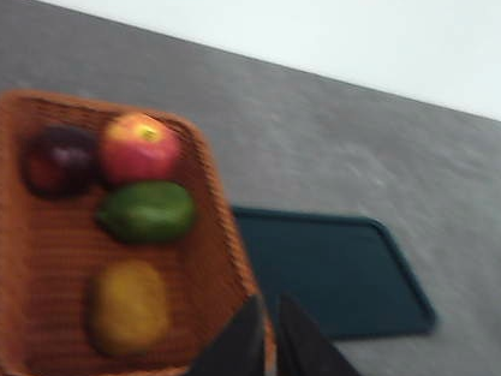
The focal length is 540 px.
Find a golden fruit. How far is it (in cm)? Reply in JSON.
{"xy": [130, 308], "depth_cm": 38.4}
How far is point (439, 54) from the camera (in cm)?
103.3
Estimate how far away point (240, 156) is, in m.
0.686
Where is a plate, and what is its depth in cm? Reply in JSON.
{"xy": [332, 273], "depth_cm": 59.3}
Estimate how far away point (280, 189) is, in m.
0.673
